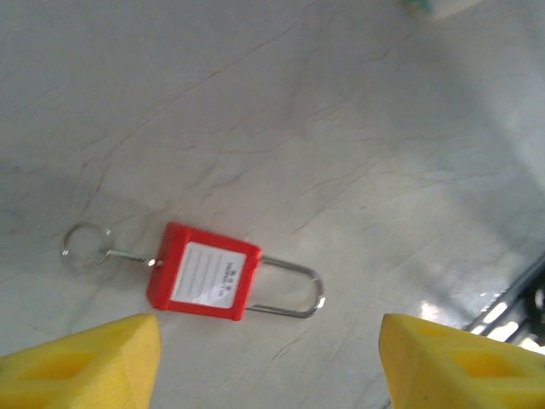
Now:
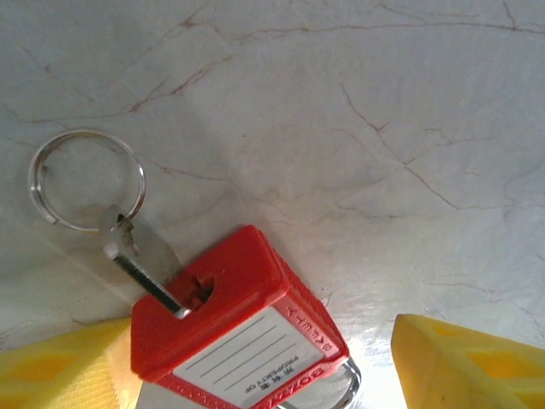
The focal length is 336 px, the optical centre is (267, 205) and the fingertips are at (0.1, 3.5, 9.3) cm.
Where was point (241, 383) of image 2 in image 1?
[214, 290]
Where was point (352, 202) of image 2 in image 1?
[210, 183]
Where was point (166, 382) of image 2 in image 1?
[172, 307]
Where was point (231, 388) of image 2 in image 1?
[210, 296]
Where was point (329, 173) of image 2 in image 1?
[187, 178]
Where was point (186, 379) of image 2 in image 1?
[181, 301]
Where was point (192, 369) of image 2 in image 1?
[180, 292]
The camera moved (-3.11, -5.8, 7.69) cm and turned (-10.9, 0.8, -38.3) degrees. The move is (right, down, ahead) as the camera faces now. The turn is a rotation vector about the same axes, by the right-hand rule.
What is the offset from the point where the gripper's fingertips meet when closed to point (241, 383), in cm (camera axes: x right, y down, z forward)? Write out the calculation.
Match in image 1: (214, 290)
Lens distortion: small
Corrected for the turn = (214, 290) rotated by (10.9, -0.8, 38.3) degrees = (190, 178)
Shift in y = 178 - 383 = -205 px
Pixels from centre = 178 - 205 = -27 px
Depth = (focal length * move down - pixels from centre * move ahead) / shift = (336 * (-5.8) - (-27) * 7.69) / (-205) = (-1948.8 - (-207.63)) / (-205) = -1741.17 / (-205) = 8.5 cm
Right of the camera = (x - centre x) * depth / focal length = (241 - 267) * 8.5 / 336 = -0.7 cm
Down from the camera = (y - centre y) * depth / focal length = (383 - 205) * 8.5 / 336 = 4.5 cm
From the fingertips = (right, down, depth) - fingertips = (-0.7, 4.5, 8.5) - (0.1, 3.5, 9.3) = (-0.8, 1.0, -0.8) cm
Is that point where the fingertips would close? yes
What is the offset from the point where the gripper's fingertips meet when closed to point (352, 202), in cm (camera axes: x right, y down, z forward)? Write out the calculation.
Match in image 1: (210, 183)
Lens distortion: small
Corrected for the turn = (210, 183) rotated by (10.9, -0.8, 38.3) degrees = (251, 88)
Shift in y = 88 - 202 = -114 px
Pixels from centre = 88 - 205 = -117 px
Depth = (focal length * move down - pixels from centre * move ahead) / shift = (336 * (-5.8) - (-117) * 7.69) / (-114) = (-1948.8 - (-899.73)) / (-114) = -1049.07 / (-114) = 9.2 cm
Right of the camera = (x - centre x) * depth / focal length = (352 - 267) * 9.2 / 336 = 2.3 cm
Down from the camera = (y - centre y) * depth / focal length = (202 - 205) * 9.2 / 336 = -0.1 cm
From the fingertips = (right, down, depth) - fingertips = (2.3, -0.1, 9.2) - (0.1, 3.5, 9.3) = (2.2, -3.6, -0.1) cm
Is that point where the fingertips would close? no
